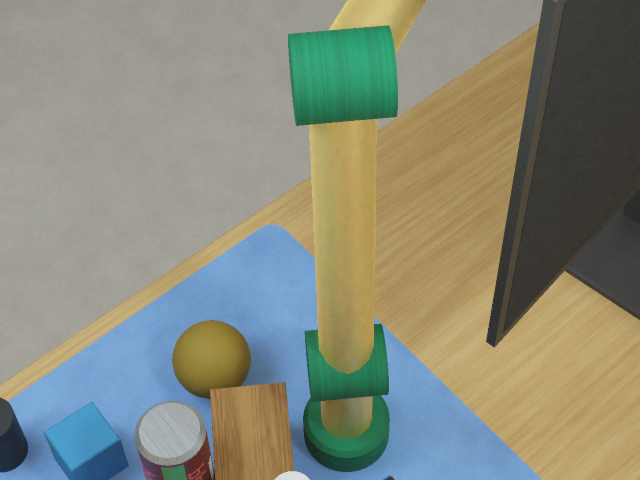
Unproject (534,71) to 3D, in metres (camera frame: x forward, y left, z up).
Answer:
(0.754, -0.121, 0.095)

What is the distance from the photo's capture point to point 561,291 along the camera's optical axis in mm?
1205

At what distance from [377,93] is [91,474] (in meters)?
0.47

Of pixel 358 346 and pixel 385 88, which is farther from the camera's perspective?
pixel 358 346

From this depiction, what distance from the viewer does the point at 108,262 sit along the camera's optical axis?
6.869ft

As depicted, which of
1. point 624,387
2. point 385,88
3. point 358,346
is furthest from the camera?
point 624,387

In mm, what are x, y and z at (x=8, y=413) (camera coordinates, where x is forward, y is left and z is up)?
(1076, 251, -140)

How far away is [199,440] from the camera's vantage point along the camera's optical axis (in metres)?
0.98

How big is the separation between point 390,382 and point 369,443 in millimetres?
85

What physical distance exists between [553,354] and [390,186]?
23.1 cm

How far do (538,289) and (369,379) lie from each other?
0.474ft

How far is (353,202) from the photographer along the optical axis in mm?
844

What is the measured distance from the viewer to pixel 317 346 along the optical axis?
1.00 metres

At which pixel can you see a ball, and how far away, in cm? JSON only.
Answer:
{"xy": [211, 357], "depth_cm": 109.9}

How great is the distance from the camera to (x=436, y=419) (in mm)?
1133

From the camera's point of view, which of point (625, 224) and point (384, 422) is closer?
point (384, 422)

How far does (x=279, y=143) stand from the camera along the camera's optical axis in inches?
87.58

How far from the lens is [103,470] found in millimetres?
1088
